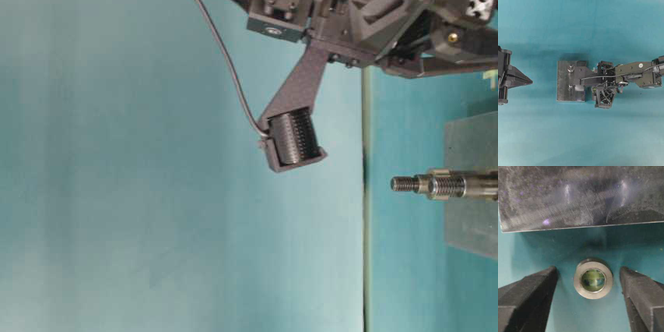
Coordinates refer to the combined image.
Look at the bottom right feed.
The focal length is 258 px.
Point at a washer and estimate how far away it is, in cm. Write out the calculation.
Position in the image: (593, 278)
Opposite edges: (593, 258), (593, 299)
Span in pixels = 299 − 258 = 41 px
Physical span ≈ 2.6 cm
Distance = focal length × physical span / span in pixels = 258 × 2.6 / 41 = 16.4 cm
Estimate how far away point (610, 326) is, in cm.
18.2
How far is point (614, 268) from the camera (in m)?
0.170
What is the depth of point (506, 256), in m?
0.168
